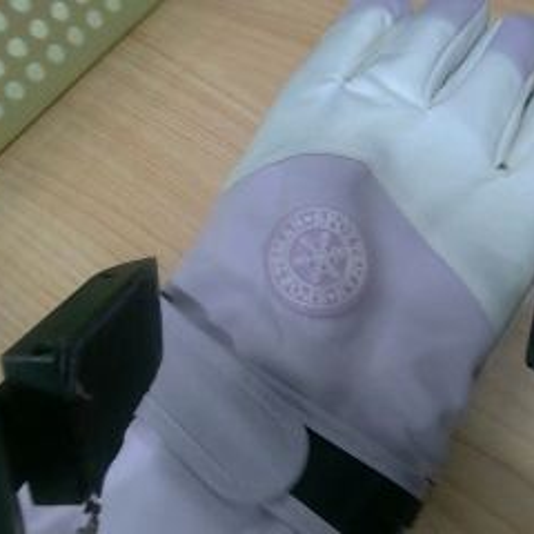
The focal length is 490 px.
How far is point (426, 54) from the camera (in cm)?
16.2
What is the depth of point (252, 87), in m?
0.260
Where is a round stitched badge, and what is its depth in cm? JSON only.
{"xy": [317, 256], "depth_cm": 13.1}
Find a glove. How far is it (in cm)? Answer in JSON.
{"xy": [354, 277], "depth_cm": 12.9}
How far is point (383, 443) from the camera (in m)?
0.121
